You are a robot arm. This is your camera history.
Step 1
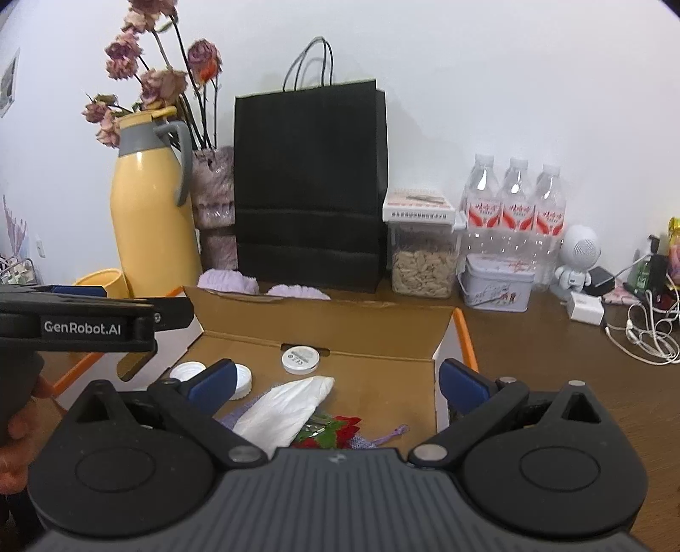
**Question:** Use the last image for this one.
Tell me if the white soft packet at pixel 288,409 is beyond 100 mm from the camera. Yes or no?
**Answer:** Yes

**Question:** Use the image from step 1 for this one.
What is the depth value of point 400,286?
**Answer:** About 483 mm

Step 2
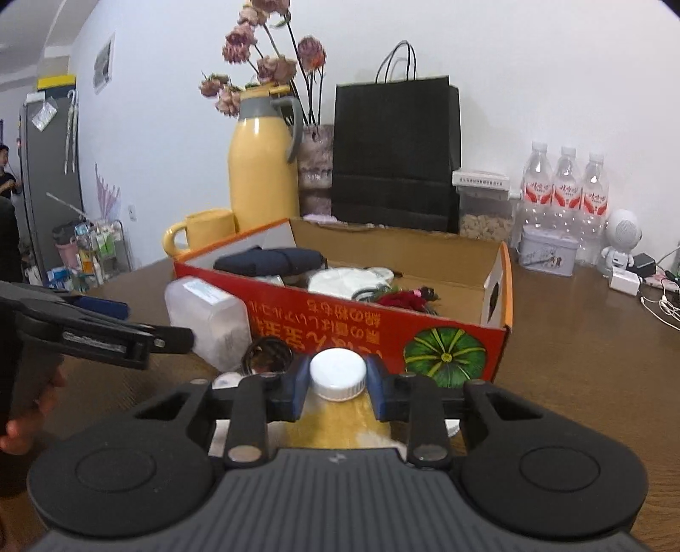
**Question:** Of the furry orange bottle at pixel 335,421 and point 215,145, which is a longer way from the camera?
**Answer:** Point 215,145

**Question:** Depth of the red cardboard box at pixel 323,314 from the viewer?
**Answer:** About 236 mm

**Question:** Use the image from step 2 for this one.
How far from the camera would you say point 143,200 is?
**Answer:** About 1308 mm

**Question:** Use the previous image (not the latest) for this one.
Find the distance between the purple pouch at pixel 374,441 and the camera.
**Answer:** About 233 mm

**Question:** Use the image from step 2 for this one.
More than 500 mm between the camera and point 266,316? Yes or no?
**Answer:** No

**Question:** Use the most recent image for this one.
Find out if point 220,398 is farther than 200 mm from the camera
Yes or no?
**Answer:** No

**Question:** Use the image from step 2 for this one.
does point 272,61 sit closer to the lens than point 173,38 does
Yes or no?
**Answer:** Yes

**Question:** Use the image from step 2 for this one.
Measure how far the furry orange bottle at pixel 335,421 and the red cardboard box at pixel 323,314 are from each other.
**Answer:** About 129 mm

